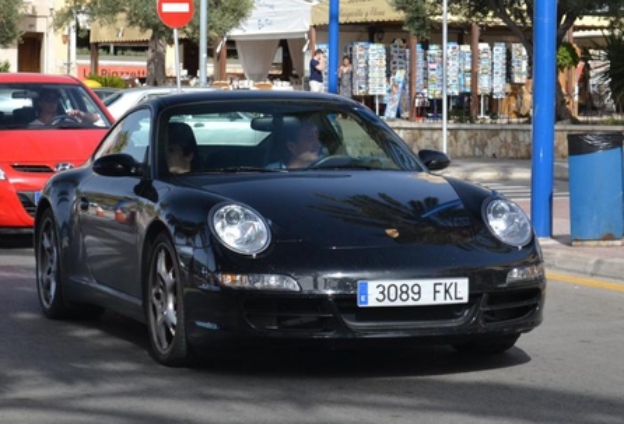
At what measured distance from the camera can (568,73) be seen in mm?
39814

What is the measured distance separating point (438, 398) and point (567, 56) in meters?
29.8

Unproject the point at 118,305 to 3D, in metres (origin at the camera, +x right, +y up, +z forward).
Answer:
(-1.03, -0.50, 9.23)

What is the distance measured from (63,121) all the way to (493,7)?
18281mm

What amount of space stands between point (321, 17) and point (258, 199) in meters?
31.2

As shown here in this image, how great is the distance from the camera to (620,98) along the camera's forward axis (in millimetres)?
31972

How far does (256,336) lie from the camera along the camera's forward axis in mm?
7892

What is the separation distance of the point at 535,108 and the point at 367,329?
718 cm

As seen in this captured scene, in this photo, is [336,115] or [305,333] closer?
[305,333]

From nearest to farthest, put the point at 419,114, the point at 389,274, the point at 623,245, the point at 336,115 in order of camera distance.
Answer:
the point at 389,274, the point at 336,115, the point at 623,245, the point at 419,114

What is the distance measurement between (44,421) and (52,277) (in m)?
3.37

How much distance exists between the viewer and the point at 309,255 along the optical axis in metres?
7.86

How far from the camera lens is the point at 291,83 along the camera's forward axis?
49347 millimetres

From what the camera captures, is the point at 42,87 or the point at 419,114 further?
the point at 419,114

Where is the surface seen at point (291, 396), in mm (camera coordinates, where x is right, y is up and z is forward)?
(-89, -805, 7624)

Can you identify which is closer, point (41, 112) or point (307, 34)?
point (41, 112)

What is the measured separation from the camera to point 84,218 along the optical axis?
9770mm

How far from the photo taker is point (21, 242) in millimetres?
15866

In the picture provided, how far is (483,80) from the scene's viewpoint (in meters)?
38.4

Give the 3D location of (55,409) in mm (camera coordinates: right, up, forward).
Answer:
(-1085, -834, 7370)

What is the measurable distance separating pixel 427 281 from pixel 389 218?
1.39 feet

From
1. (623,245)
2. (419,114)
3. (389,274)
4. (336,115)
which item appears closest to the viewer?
(389,274)

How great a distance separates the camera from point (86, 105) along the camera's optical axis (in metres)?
16.6
